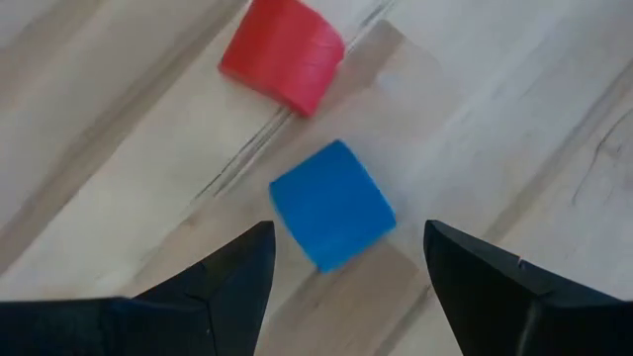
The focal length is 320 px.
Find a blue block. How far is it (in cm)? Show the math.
Position in the image: (330, 203)
Opposite edges: (302, 163), (361, 251)
Size in the image = √((361 - 302)² + (251 - 163)²) = 106 px
Real size ≈ 3.6 cm
Distance from the camera = focal length · real size / size in the image = 320 · 3.6 / 106 = 10.9 cm
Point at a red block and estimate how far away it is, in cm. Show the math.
Position in the image: (284, 53)
Opposite edges: (240, 26), (333, 75)
Size in the image = √((333 - 240)² + (75 - 26)²) = 105 px
Real size ≈ 3.7 cm
Distance from the camera = focal length · real size / size in the image = 320 · 3.7 / 105 = 11.3 cm
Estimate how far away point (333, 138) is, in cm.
12.4
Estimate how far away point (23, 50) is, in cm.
13.1
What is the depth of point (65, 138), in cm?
12.9
